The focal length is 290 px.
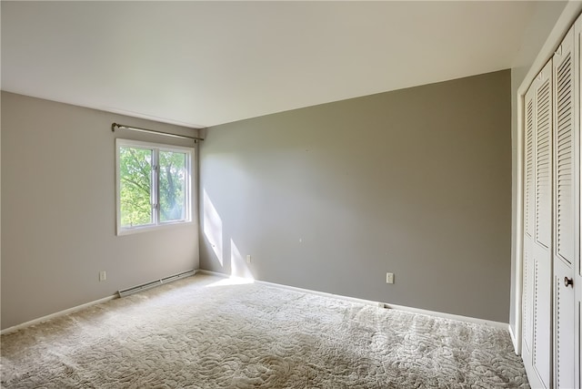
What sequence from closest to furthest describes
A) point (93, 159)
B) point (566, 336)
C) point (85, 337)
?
point (566, 336), point (85, 337), point (93, 159)

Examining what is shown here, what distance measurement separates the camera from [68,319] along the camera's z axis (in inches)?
120

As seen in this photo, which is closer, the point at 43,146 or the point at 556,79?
the point at 556,79

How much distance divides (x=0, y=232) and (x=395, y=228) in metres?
3.94

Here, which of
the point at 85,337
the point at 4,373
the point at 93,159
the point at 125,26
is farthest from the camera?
the point at 93,159

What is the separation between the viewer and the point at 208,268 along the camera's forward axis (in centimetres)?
471

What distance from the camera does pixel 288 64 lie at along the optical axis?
2379 mm

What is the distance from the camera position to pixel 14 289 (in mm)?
2818

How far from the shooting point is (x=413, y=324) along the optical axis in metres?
2.79

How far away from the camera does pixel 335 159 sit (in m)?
3.49

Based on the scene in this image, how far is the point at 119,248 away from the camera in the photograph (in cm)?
371

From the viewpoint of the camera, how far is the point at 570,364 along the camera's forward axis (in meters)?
1.24

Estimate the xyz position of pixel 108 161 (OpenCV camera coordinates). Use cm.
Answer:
(-229, -41, 360)

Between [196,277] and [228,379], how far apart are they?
266 centimetres

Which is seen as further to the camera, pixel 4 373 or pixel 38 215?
pixel 38 215

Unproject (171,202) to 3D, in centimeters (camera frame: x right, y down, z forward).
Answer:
(-187, 13, 448)

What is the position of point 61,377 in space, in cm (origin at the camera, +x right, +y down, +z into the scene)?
(-168, 134, 209)

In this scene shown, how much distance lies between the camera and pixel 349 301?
3408 millimetres

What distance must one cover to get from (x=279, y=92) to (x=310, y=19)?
1.37 m

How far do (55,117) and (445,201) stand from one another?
423 cm

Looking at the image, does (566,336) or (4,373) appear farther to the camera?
(4,373)

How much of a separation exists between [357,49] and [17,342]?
12.6 feet

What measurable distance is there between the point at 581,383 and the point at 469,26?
1991 mm
